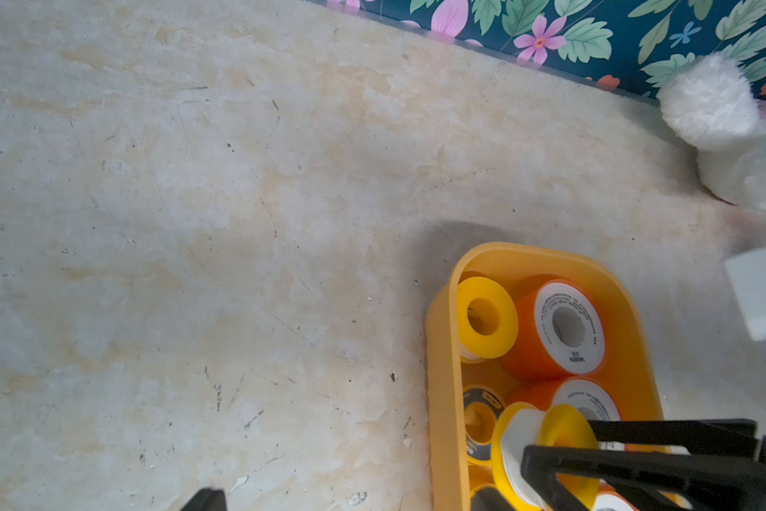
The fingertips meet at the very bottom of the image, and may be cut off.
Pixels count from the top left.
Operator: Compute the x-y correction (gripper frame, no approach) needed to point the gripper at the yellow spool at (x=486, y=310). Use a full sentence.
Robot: Aligning the claw with the yellow spool at (x=486, y=310) in the gripper's frame takes 10.0cm right and 4.2cm down.
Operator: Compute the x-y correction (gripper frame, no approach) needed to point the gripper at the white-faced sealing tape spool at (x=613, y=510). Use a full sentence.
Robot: Aligning the claw with the white-faced sealing tape spool at (x=613, y=510) in the end effector's frame takes 16.2cm right and 12.3cm down.
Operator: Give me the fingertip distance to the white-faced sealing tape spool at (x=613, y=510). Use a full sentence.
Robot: Measured from the fingertips, the white-faced sealing tape spool at (x=613, y=510) is 21.9cm away.
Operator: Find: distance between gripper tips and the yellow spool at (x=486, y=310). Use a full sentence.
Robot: Measured from the fingertips, the yellow spool at (x=486, y=310) is 21.0cm away.
